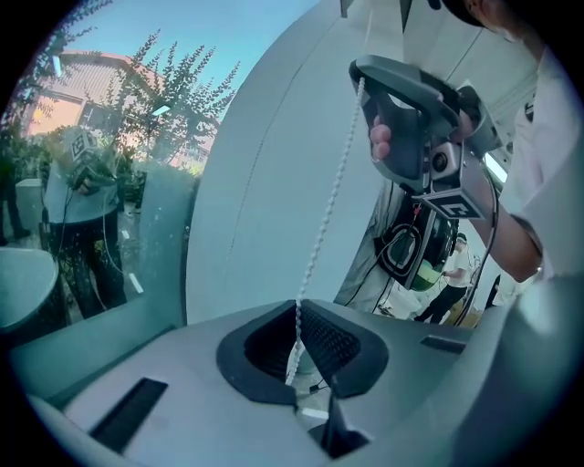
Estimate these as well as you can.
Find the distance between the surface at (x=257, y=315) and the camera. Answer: roughly 0.074 m
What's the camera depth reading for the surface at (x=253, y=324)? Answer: roughly 0.064 m
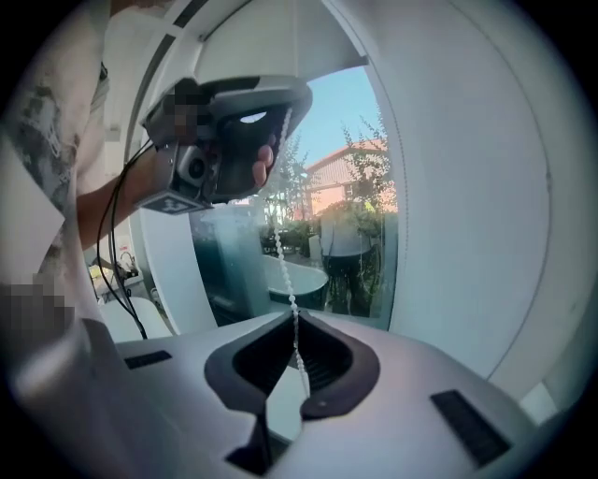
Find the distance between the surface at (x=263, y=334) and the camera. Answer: roughly 0.070 m
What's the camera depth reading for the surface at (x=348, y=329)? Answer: roughly 0.073 m
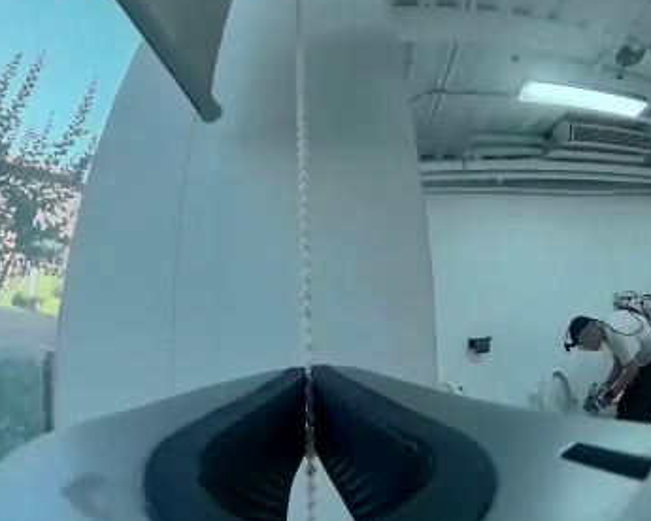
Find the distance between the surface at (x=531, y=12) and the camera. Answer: roughly 1.163 m
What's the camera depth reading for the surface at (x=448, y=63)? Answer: roughly 1.708 m
